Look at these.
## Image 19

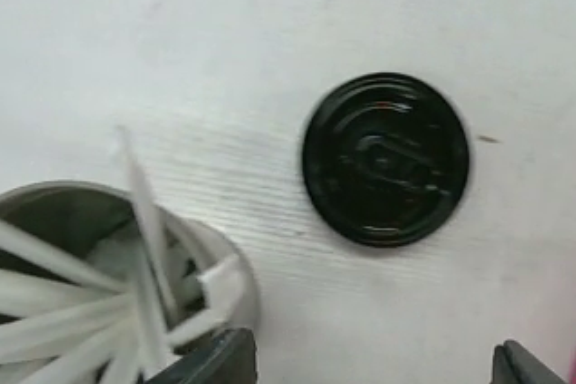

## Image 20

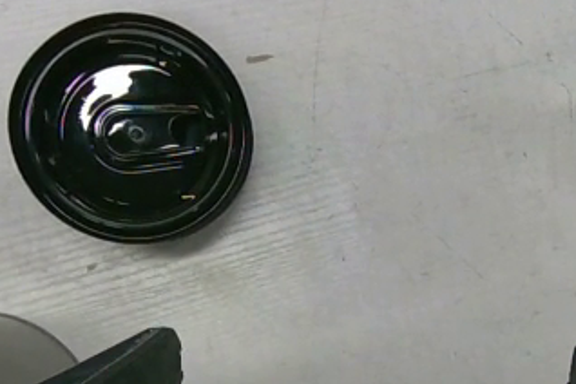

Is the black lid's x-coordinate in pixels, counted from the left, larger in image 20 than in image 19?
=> No.
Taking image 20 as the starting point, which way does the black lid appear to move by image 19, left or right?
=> Right.
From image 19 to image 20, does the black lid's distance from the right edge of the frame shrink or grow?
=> Grow.
